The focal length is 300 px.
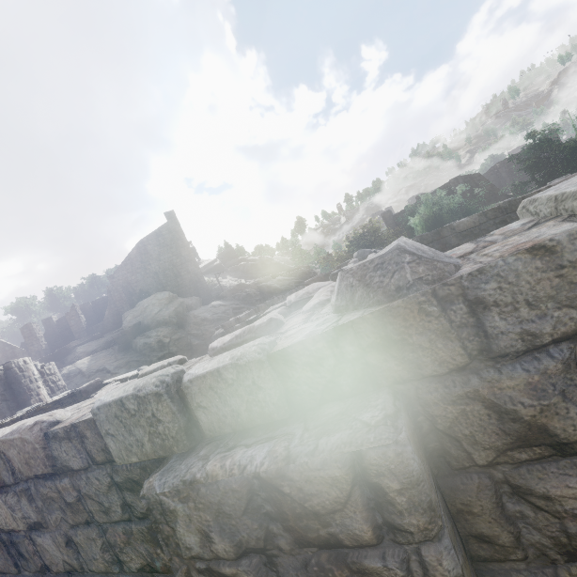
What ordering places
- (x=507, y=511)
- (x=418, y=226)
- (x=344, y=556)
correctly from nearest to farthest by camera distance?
(x=344, y=556)
(x=507, y=511)
(x=418, y=226)

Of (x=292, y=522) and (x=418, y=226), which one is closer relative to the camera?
(x=292, y=522)

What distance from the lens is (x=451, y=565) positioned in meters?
0.98

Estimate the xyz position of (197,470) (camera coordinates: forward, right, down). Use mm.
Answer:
(1307, -398, 798)

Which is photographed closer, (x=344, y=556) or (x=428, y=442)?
(x=344, y=556)

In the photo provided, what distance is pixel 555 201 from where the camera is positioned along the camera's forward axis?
4.14 feet

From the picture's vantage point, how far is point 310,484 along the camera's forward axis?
1.08 meters

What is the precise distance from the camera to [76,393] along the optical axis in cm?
925

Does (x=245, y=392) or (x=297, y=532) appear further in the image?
(x=245, y=392)

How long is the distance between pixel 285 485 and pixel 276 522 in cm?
18

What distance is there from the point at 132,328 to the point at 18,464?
30.6m

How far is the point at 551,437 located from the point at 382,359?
62 cm

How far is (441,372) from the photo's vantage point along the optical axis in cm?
115

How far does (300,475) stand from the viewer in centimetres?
109

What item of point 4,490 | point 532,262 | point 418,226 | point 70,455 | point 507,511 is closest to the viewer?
point 532,262

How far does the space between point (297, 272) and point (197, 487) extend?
42567 mm

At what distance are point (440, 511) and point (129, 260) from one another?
137ft

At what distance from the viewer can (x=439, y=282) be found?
114cm

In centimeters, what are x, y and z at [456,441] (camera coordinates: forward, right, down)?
(118, 66, 60)

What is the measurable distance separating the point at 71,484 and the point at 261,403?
5.94 ft

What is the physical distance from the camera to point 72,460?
2072 mm

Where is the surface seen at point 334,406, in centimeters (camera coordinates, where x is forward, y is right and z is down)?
(128, 19, 51)

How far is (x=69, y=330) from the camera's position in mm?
39214
